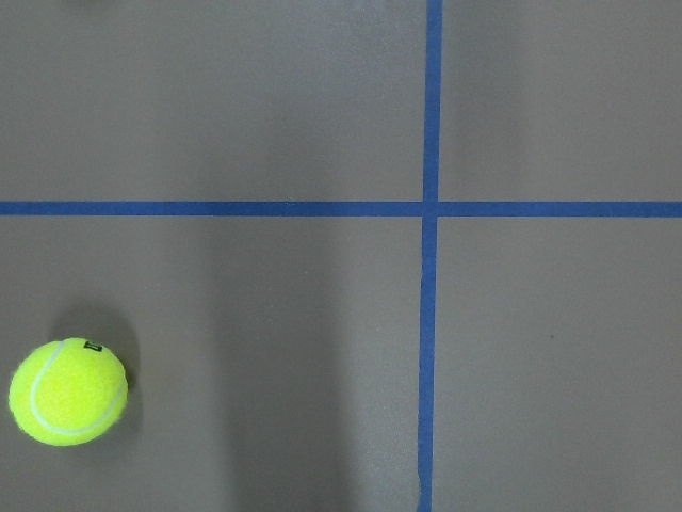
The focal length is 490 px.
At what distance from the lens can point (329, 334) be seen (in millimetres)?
337

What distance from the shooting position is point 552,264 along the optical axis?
0.32 meters

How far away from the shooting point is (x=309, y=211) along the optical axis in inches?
13.11

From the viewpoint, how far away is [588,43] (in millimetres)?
312

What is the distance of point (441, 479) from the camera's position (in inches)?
13.26

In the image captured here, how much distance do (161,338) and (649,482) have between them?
0.35m

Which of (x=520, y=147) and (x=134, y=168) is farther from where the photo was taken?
(x=134, y=168)

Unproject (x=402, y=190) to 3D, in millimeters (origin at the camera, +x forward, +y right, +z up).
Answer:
(327, 41, 42)

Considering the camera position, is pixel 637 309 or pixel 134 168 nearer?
pixel 637 309

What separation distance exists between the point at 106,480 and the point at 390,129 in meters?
0.32

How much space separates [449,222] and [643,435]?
19.1cm

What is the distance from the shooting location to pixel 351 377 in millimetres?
338

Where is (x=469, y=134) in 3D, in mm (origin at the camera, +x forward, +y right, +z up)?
(321, 84, 78)

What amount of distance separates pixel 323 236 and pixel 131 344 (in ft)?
0.52

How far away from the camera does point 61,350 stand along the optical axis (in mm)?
305

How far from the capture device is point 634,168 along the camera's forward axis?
0.31 metres

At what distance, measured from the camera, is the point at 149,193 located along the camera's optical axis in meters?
0.34

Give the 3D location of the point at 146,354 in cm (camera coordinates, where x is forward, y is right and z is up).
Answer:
(34.9, -13.8, -7.1)

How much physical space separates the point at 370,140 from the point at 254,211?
92 millimetres

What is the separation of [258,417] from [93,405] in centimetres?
10.6
